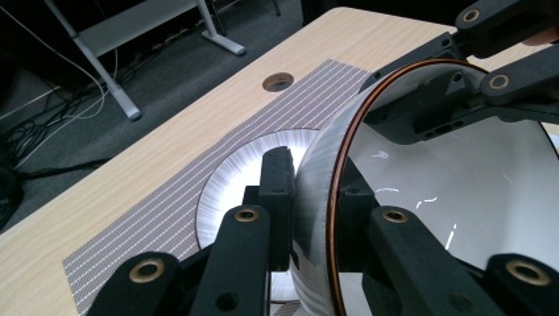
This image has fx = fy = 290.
Who is nearer to the camera, the spot at (157, 248) or the spot at (526, 86)? I'd say the spot at (526, 86).
Who is nearer to the camera, the spot at (514, 145) or the spot at (110, 287)? I'd say the spot at (110, 287).
Who is nearer to the camera, the spot at (183, 44) or the spot at (201, 217)? I'd say the spot at (201, 217).
Any idea how far the spot at (181, 148) is from the spot at (110, 287) (cm)? It comes to 36.2 cm.
what depth is the spot at (181, 148) at
Measure in cm. Looks like 39.5 cm.
Measure how far the spot at (183, 44) and the spot at (526, 86) are from each other. Measure in cm. Estimated: 232.9 cm.
